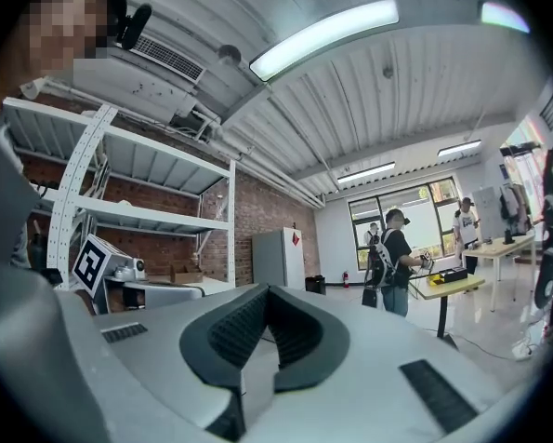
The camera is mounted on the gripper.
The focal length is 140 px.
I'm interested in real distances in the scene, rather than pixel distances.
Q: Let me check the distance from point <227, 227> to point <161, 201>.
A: 75 centimeters
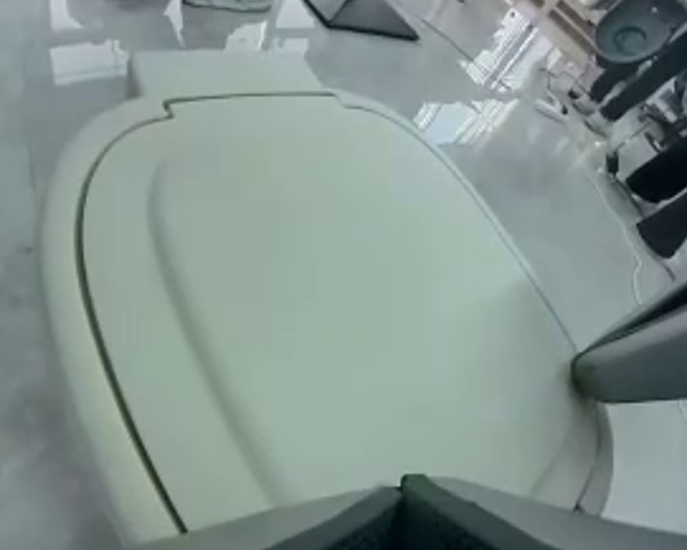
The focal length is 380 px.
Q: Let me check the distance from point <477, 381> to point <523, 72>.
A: 183 centimeters
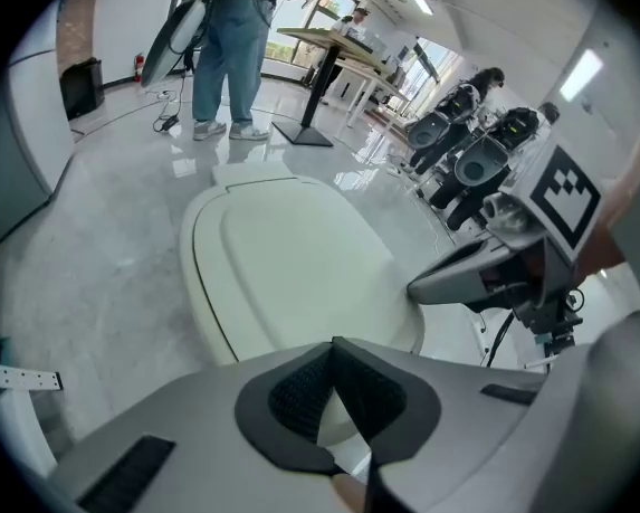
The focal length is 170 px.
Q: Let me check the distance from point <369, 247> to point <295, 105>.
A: 219 centimeters
